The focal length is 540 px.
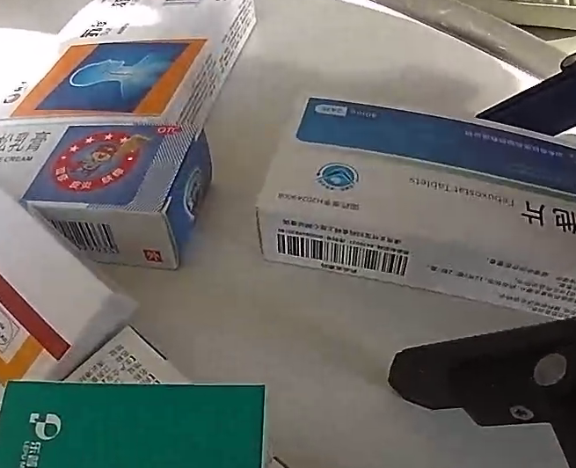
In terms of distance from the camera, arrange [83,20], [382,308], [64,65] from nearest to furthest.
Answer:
[382,308] → [64,65] → [83,20]

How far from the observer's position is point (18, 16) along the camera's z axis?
1.103 feet

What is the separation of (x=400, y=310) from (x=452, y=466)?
4.8cm

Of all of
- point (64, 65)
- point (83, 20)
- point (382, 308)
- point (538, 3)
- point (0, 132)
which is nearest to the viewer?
point (382, 308)

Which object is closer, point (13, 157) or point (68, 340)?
point (68, 340)

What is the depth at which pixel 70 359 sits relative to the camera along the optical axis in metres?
0.12

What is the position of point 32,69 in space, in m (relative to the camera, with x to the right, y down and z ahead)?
(-0.106, -0.076, 0.209)

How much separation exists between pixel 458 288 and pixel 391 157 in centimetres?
4.4

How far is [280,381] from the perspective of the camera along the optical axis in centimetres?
13.8

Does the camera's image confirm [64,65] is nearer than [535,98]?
No

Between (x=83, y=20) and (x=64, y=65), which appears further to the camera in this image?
(x=83, y=20)

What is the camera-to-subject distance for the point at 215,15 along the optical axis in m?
0.23

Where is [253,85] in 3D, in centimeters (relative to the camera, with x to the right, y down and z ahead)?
(-1.4, -6.7, 23.6)

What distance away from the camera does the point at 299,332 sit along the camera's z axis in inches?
5.85

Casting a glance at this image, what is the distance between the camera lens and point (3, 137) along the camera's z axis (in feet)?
0.58

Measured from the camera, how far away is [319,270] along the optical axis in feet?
0.54

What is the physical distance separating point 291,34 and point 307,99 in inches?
4.13

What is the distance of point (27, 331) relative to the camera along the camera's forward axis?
12.1 cm

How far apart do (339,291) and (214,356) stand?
0.04 metres

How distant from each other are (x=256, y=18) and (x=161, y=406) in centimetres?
23.8

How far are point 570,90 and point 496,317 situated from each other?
83 mm

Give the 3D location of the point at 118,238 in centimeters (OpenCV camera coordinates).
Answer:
(-5.0, 0.1, 15.7)

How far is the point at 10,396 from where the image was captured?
0.325 ft
